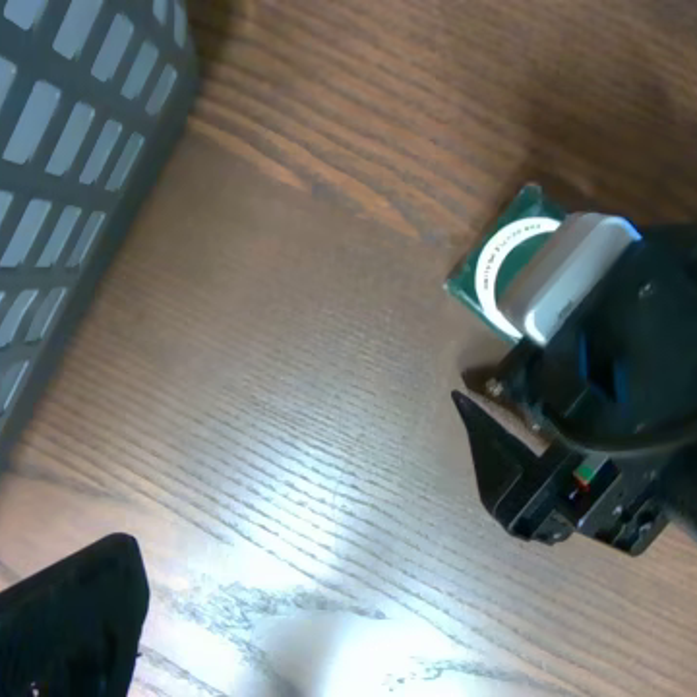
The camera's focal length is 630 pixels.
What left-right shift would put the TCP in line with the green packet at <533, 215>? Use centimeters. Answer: Right: 4.3 centimeters.
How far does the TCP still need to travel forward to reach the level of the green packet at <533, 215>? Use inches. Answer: 8.4 inches.
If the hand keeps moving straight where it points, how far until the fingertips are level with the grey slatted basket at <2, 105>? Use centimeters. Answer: 11.8 centimeters.
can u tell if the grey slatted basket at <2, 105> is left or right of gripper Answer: Left.
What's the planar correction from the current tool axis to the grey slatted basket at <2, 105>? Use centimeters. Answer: Left: 12.4 centimeters, up: 5.7 centimeters.
